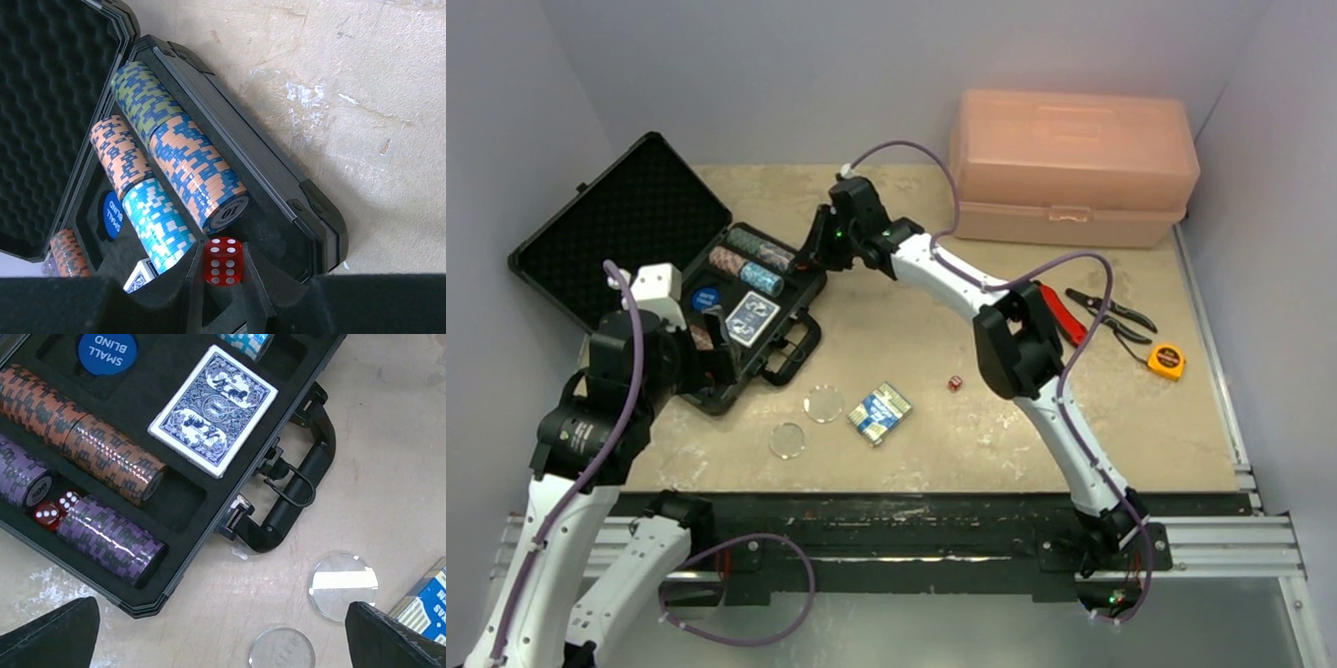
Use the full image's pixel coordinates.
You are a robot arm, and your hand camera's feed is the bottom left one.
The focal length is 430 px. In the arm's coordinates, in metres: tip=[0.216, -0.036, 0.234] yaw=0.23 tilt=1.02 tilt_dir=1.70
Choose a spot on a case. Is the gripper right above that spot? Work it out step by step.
Case: at (134, 601)
Spot straight below the gripper: (193, 609)
Offset right in the picture: about -0.045 m
Offset up in the picture: about 0.005 m
Picture right, in the arm's axes = (cos(yaw), sin(yaw)) = (cos(0.23), sin(0.23)) = (0.974, 0.228)
Picture up, in the arm's axes = (-sin(yaw), cos(yaw)) = (-0.228, 0.974)
Move = offset right * picture right + offset up * picture up = -0.045 * (0.974, 0.228) + 0.005 * (-0.228, 0.974) = (-0.045, -0.005) m
Goal = tip + move = (0.216, -0.036) + (-0.045, -0.005) = (0.171, -0.041) m
Length of the move = sqrt((-0.045)^2 + (-0.005)^2) = 0.045 m
Lined up (within 0.02 m)? 0.045 >= 0.02, so no
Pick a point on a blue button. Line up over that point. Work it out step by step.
Blue button: at (107, 349)
Spot straight below the gripper: (193, 609)
Offset right in the picture: about -0.078 m
Offset up in the picture: about 0.214 m
Picture right, in the arm's axes = (cos(yaw), sin(yaw)) = (cos(0.23), sin(0.23)) = (0.974, 0.228)
Picture up, in the arm's axes = (-sin(yaw), cos(yaw)) = (-0.228, 0.974)
Move = offset right * picture right + offset up * picture up = -0.078 * (0.974, 0.228) + 0.214 * (-0.228, 0.974) = (-0.125, 0.191) m
Goal = tip + move = (0.216, -0.036) + (-0.125, 0.191) = (0.091, 0.155) m
Length of the move = sqrt((-0.125)^2 + 0.191^2) = 0.228 m
Lined up before the move (within 0.02 m)? 0.228 >= 0.02, so no
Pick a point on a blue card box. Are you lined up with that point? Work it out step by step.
Blue card box: at (445, 607)
Spot straight below the gripper: (193, 609)
Offset right in the picture: about 0.228 m
Offset up in the picture: about 0.002 m
Picture right, in the arm's axes = (cos(yaw), sin(yaw)) = (cos(0.23), sin(0.23)) = (0.974, 0.228)
Picture up, in the arm's axes = (-sin(yaw), cos(yaw)) = (-0.228, 0.974)
Move = offset right * picture right + offset up * picture up = 0.228 * (0.974, 0.228) + 0.002 * (-0.228, 0.974) = (0.222, 0.054) m
Goal = tip + move = (0.216, -0.036) + (0.222, 0.054) = (0.438, 0.018) m
Length of the move = sqrt(0.222^2 + 0.054^2) = 0.228 m
Lined up (within 0.02 m)? 0.228 >= 0.02, so no
